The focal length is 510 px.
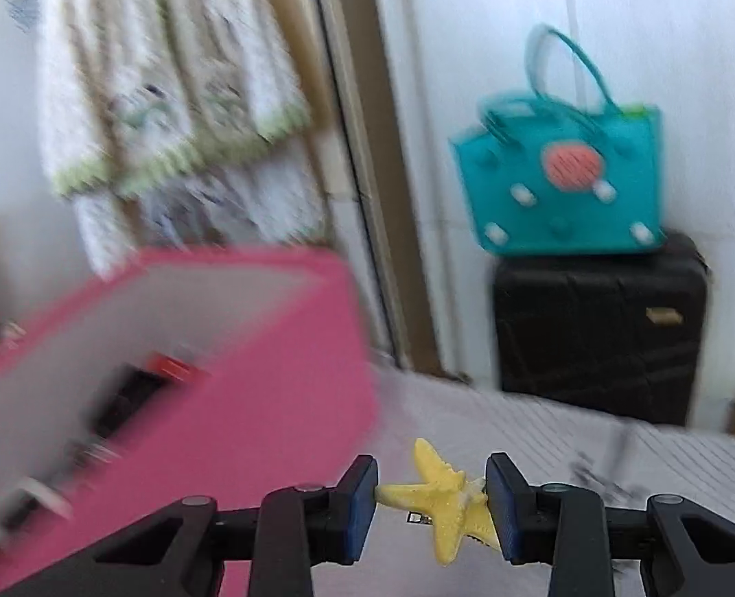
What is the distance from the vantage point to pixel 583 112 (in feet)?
2.223

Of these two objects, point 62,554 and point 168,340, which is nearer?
point 62,554

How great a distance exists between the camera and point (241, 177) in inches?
47.44

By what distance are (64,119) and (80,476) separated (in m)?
0.748

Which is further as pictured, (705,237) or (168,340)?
(705,237)

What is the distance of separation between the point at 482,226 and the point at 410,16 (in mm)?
433

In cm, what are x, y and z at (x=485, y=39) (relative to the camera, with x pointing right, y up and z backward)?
(19.3, 46.5, -80.8)

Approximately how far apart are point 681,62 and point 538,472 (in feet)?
2.497

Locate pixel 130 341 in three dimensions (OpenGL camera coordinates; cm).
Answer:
(-18.8, -2.9, -37.4)

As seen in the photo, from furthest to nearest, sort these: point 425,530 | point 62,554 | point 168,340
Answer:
1. point 168,340
2. point 425,530
3. point 62,554

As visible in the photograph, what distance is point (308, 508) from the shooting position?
0.095 m

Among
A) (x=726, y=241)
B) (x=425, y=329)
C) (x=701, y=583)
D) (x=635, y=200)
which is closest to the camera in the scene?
(x=701, y=583)

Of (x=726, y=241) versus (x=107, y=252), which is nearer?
(x=726, y=241)

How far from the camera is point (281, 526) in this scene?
8.0cm

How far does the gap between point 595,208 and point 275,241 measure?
807 mm

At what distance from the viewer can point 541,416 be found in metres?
0.277

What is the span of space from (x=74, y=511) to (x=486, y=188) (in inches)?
28.01

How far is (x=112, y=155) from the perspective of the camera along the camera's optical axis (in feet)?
2.783

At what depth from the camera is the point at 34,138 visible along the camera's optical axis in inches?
48.04

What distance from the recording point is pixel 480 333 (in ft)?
3.655

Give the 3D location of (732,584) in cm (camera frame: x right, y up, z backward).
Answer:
(4.9, -3.8, -4.8)

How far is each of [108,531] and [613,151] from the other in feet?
2.330

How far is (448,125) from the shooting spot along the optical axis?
3.026 feet
